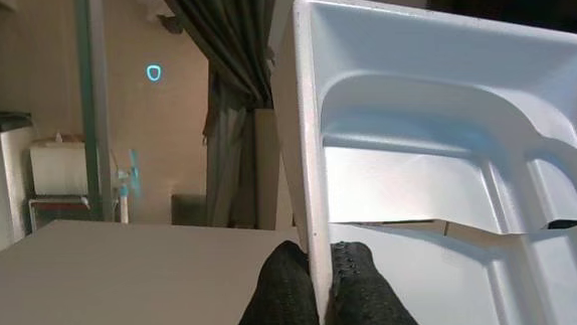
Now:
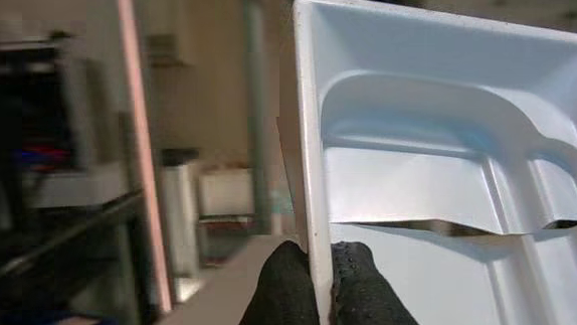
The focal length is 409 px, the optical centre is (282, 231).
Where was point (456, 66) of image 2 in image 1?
moved
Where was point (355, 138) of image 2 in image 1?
moved
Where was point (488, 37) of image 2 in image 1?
moved
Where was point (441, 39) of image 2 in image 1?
moved
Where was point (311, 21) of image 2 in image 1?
moved
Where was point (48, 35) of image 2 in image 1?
out of view
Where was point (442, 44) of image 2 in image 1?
moved
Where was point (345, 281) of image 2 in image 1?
on the gripper
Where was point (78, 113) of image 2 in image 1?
out of view
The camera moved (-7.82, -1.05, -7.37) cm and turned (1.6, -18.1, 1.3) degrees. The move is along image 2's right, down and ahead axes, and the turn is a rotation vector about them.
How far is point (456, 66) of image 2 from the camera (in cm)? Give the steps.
Match in image 1: it moved, so can't triangulate
Estimated depth ≈ 12.1 cm
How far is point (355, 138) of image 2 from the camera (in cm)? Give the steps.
Match in image 1: it moved, so can't triangulate
Estimated depth ≈ 13.1 cm
